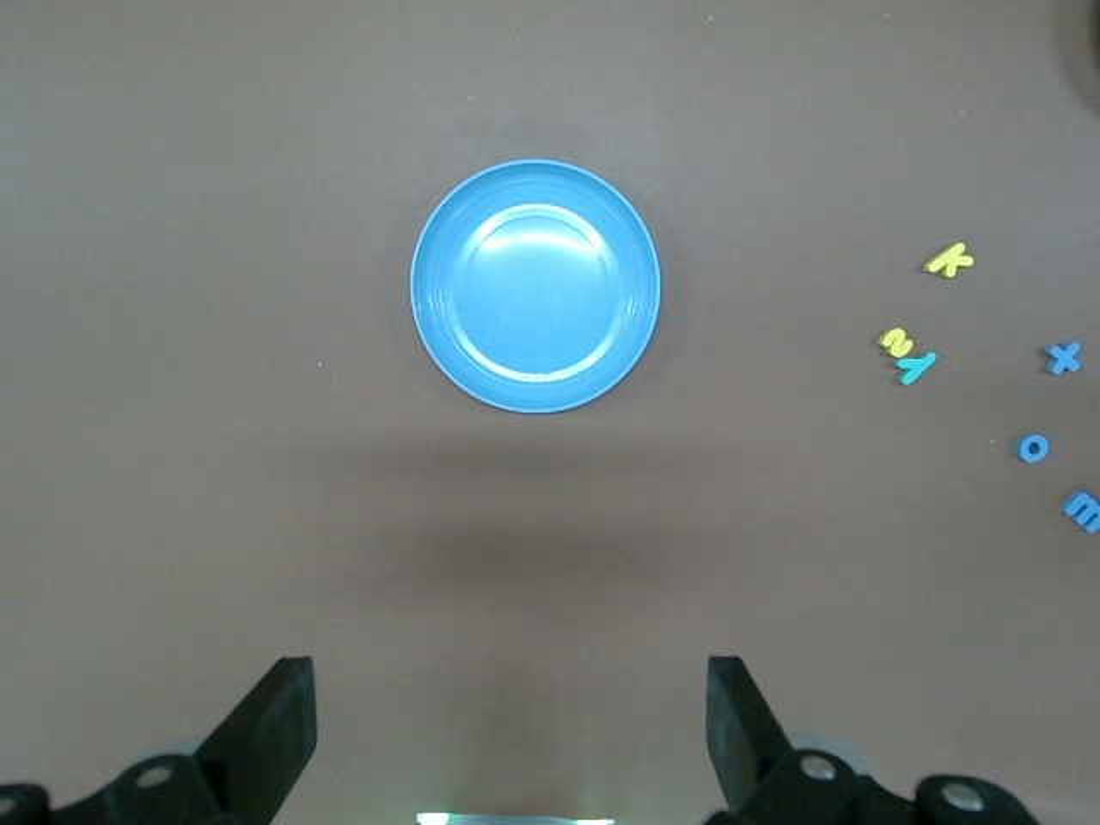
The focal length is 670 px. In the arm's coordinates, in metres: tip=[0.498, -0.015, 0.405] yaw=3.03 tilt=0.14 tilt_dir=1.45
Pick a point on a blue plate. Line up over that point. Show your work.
Blue plate: at (535, 287)
Spot straight below the gripper: (543, 387)
Gap right in the image: about -0.005 m
Gap up in the image: about 0.082 m
Image right, in the arm's axes = (cos(yaw), sin(yaw)) = (cos(3.03), sin(3.03)) = (-0.994, 0.111)
Image up, in the arm's axes = (-sin(yaw), cos(yaw)) = (-0.111, -0.994)
Move = gap right * image right + gap up * image up = -0.005 * (-0.994, 0.111) + 0.082 * (-0.111, -0.994) = (-0.004, -0.082) m
Goal = tip + move = (0.498, -0.015) + (-0.004, -0.082) = (0.494, -0.097) m
Length of the move = sqrt((-0.004)^2 + (-0.082)^2) = 0.082 m
Lined up before moving (within 0.02 m)? 0.082 >= 0.02, so no
